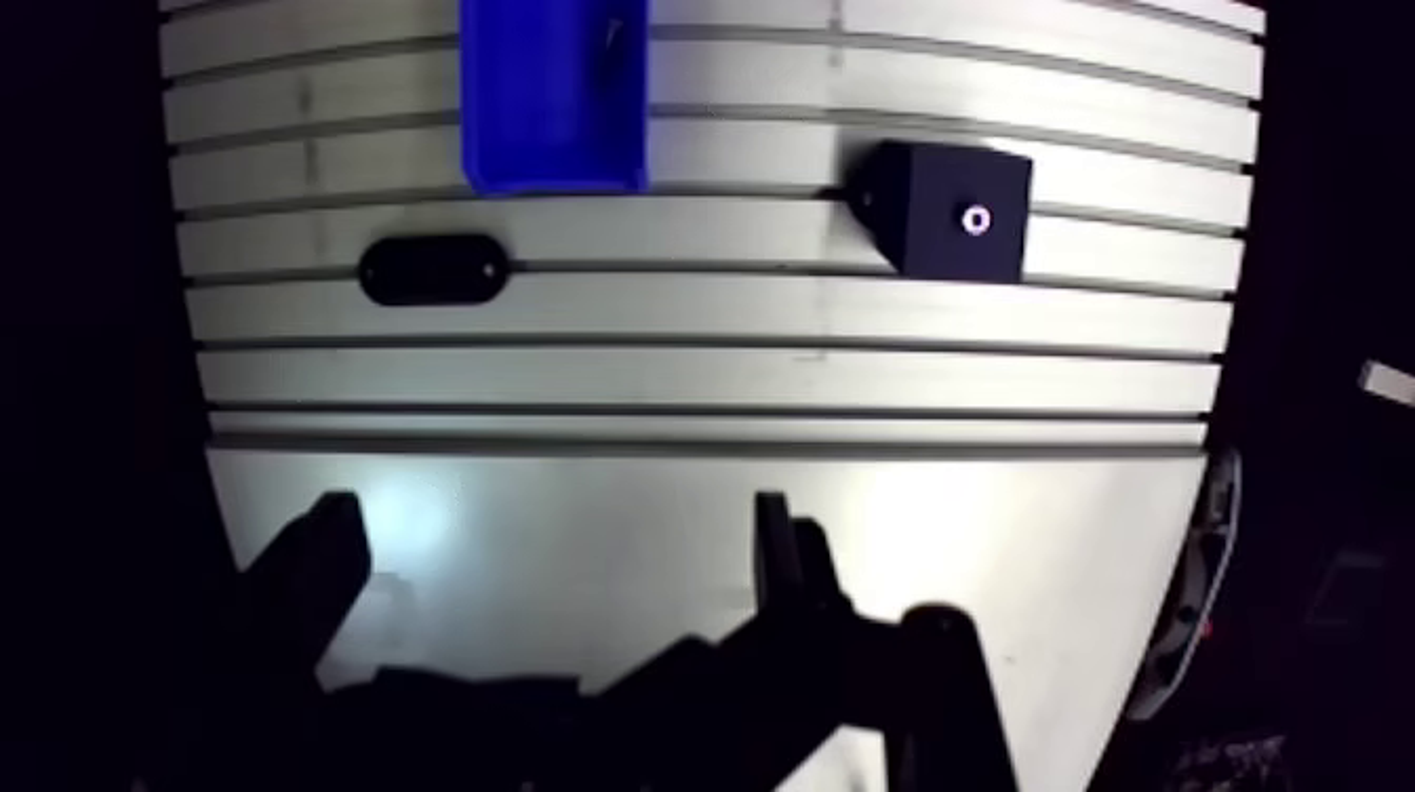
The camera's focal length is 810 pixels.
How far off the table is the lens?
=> 51.1 cm
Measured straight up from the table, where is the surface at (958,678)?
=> 42.8 cm
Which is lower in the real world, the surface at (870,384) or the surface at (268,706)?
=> the surface at (870,384)
